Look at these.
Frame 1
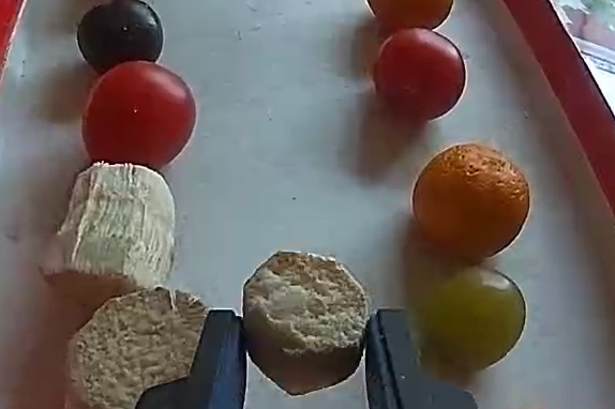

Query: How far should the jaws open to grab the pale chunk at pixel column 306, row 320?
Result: 22 millimeters
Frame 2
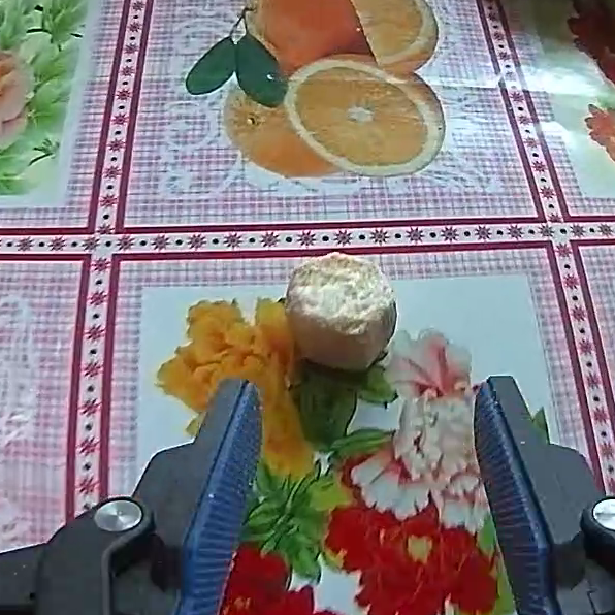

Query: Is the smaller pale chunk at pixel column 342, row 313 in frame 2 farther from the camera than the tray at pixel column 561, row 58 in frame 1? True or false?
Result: false
